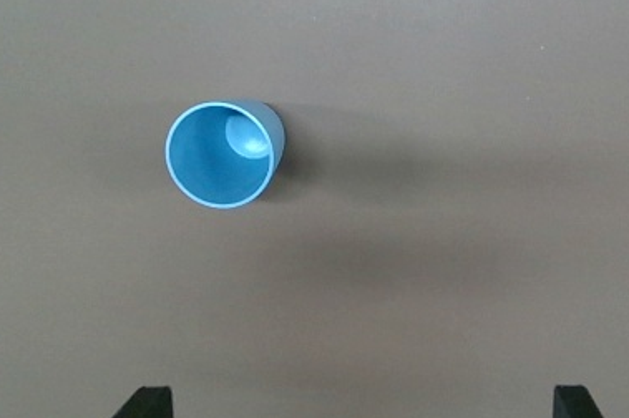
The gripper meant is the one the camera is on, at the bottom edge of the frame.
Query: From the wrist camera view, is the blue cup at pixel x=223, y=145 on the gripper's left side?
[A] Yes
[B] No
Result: [A] Yes
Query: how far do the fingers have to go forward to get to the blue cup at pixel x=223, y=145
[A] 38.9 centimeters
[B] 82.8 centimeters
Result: [A] 38.9 centimeters
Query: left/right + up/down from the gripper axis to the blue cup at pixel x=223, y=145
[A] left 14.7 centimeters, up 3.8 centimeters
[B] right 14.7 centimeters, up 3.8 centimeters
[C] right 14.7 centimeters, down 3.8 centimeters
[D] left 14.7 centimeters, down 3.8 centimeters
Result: [A] left 14.7 centimeters, up 3.8 centimeters
